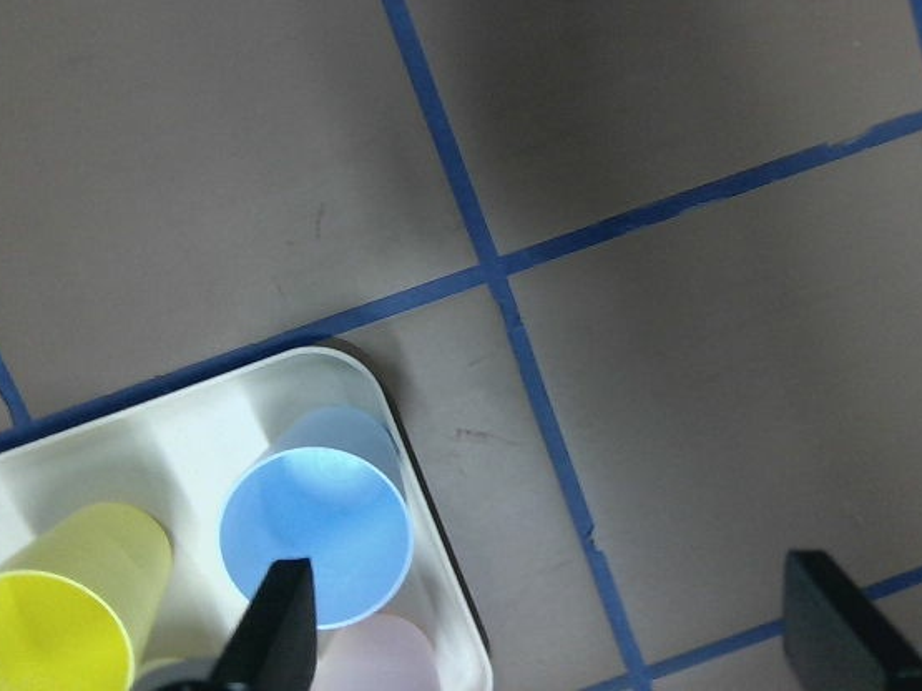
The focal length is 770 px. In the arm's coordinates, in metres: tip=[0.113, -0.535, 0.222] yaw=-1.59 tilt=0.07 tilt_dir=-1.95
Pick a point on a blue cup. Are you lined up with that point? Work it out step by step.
Blue cup: at (319, 499)
Going straight down, the gripper lands at: (481, 348)
Gap right in the picture ≈ -0.083 m
Gap up in the picture ≈ -0.073 m
Picture right, in the arm's axes = (cos(yaw), sin(yaw)) = (cos(-1.59), sin(-1.59)) = (-0.019, -1.000)
Picture up, in the arm's axes = (-sin(yaw), cos(yaw)) = (1.000, -0.019)
Move = gap right · picture right + gap up · picture up = -0.083 · (-0.019, -1.000) + (-0.073) · (1.000, -0.019) = (-0.071, 0.084) m
Target = tip + move = (0.113, -0.535) + (-0.071, 0.084) = (0.042, -0.451) m
Distance to move = √((-0.071)² + 0.084²) = 0.110 m
Lined up (within 0.02 m)? 0.110 ≥ 0.02, so no
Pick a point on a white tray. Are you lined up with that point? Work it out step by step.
White tray: at (171, 454)
Going straight down, the gripper lands at: (481, 348)
Gap right in the picture ≈ -0.154 m
Gap up in the picture ≈ -0.048 m
Picture right, in the arm's axes = (cos(yaw), sin(yaw)) = (cos(-1.59), sin(-1.59)) = (-0.019, -1.000)
Picture up, in the arm's axes = (-sin(yaw), cos(yaw)) = (1.000, -0.019)
Move = gap right · picture right + gap up · picture up = -0.154 · (-0.019, -1.000) + (-0.048) · (1.000, -0.019) = (-0.045, 0.155) m
Target = tip + move = (0.113, -0.535) + (-0.045, 0.155) = (0.068, -0.380) m
Distance to move = √((-0.045)² + 0.155²) = 0.161 m
Lined up (within 0.02 m)? 0.161 ≥ 0.02, so no
